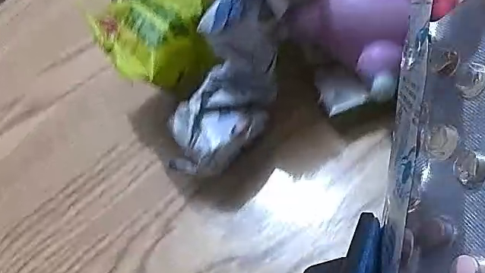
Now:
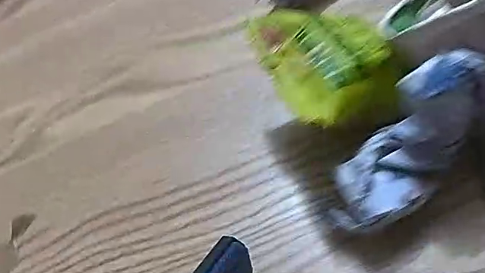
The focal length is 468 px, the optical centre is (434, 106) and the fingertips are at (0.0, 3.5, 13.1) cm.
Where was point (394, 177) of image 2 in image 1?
[220, 116]
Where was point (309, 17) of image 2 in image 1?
out of view
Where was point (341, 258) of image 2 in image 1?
[199, 204]
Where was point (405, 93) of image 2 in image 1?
[205, 35]
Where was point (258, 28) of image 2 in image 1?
[95, 21]
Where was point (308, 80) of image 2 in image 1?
[134, 51]
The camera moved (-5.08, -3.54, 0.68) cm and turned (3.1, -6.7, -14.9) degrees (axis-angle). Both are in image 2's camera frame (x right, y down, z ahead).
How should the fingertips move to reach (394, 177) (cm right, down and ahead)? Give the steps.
Match in image 1: (220, 116)
Lens distortion: too large to triangulate
Depth by eye ≈ 18.7 cm
Right of the camera = (x − centre x) × depth ÷ focal length = (394 − 434) × 18.7 ÷ 468 = -1.6 cm
Down from the camera = (y − centre y) × depth ÷ focal length = (177 − 106) × 18.7 ÷ 468 = 2.8 cm
Offset = (right, down, depth) − fingertips = (-1.6, 2.8, 18.7) − (0.0, 3.5, 13.1) = (-1.6, -0.7, 5.6) cm
Between the fingers? no
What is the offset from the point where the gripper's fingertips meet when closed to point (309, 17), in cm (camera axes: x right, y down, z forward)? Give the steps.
Match in image 1: out of view, so can't triangulate
Depth by eye ≈ 20.6 cm
Right of the camera ≈ -5.7 cm
Down from the camera ≈ -4.0 cm
Offset = (right, down, depth) − fingertips = (-5.7, -4.0, 20.6) − (0.0, 3.5, 13.1) = (-5.7, -7.5, 7.5) cm
Between the fingers? no
